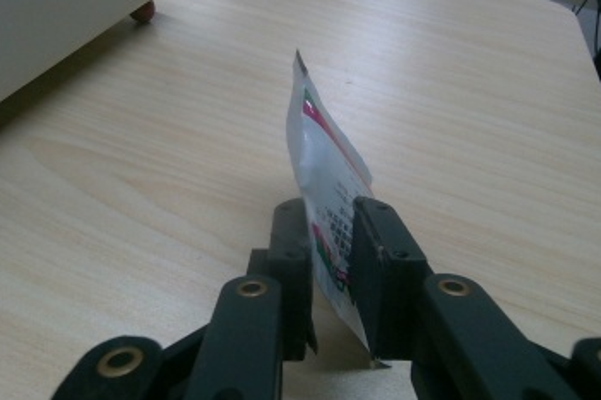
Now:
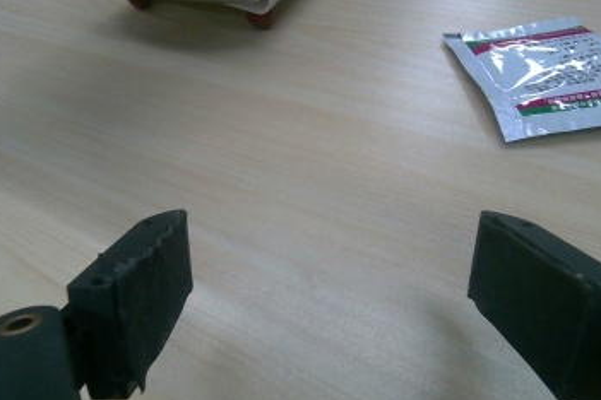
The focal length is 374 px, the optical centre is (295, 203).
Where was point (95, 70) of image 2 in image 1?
out of view
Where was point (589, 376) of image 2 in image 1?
on the gripper
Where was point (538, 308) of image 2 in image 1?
on the gripper
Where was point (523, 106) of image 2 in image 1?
hidden
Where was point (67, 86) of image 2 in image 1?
out of view
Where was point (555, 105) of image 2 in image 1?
hidden
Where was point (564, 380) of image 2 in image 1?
on the gripper
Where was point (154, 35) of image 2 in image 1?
out of view
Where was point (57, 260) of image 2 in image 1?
out of view
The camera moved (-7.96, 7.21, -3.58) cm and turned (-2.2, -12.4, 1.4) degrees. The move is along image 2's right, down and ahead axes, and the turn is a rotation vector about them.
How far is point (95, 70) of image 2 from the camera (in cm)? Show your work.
In image 1: out of view, so can't triangulate
Estimated depth ≈ 20.6 cm
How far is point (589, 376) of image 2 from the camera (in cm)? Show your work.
In image 1: it moves with the camera, so can't triangulate
Estimated depth ≈ 6.3 cm
